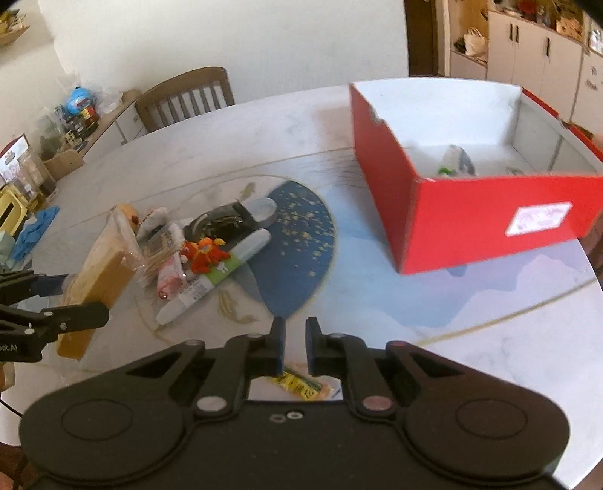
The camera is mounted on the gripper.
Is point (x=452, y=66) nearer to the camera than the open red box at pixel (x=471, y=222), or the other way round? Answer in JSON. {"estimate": "open red box at pixel (x=471, y=222)"}
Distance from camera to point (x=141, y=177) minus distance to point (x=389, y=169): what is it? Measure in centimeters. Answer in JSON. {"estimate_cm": 24.3}
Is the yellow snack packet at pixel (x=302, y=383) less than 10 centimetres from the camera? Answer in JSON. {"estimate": false}
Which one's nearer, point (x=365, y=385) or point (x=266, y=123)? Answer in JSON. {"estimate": "point (x=365, y=385)"}
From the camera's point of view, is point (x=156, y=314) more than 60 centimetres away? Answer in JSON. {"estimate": false}
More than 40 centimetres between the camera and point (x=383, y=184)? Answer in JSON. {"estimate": false}
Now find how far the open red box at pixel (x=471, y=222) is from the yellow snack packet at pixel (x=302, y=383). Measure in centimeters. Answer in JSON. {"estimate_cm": 17.3}
